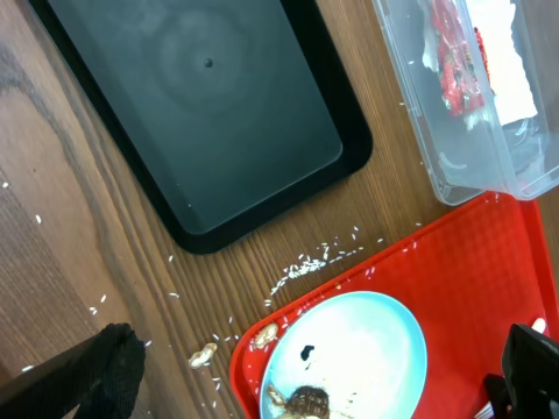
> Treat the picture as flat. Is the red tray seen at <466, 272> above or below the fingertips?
above
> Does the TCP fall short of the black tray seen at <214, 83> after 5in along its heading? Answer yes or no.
yes
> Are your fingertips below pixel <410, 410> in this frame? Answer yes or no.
no
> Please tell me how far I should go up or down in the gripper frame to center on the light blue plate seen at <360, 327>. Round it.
down by 8in
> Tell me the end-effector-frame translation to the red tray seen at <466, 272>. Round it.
right by 7in / down by 8in / forward by 12in
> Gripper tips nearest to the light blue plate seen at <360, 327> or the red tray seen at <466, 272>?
the light blue plate
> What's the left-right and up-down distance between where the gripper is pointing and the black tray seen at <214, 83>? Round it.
left by 4in / up by 1in
